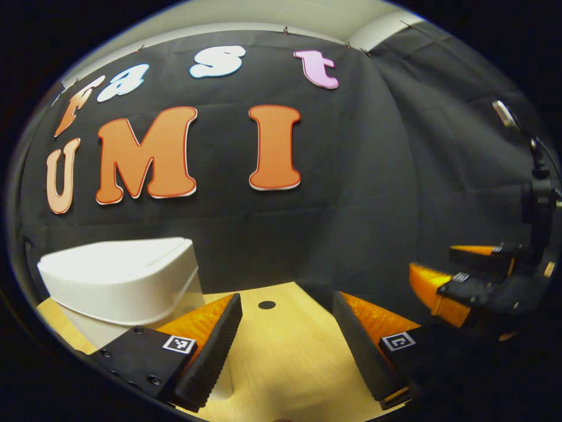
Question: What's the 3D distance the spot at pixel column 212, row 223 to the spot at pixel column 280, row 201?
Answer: ~8.9 inches

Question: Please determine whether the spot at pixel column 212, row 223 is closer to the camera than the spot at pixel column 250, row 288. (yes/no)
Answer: yes

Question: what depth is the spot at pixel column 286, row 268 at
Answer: ~25.8 inches

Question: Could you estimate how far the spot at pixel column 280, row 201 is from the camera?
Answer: ~23.5 inches

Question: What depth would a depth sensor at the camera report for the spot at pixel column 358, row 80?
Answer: ~20.9 inches

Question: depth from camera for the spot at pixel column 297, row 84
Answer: ~21.3 inches

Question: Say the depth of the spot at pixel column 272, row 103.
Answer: ~20.6 inches

